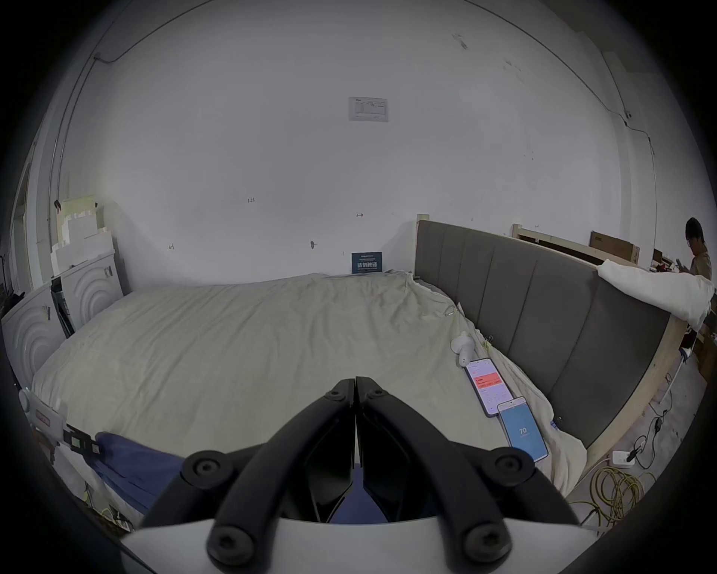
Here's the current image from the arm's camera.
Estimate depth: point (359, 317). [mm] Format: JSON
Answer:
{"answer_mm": 703}
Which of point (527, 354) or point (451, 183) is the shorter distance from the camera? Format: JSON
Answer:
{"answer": "point (527, 354)"}
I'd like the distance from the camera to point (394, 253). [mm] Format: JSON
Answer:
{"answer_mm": 1225}
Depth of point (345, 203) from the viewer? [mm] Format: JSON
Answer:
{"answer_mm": 1096}
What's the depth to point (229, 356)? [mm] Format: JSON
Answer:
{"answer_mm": 502}
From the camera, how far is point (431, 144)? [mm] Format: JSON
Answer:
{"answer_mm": 1014}
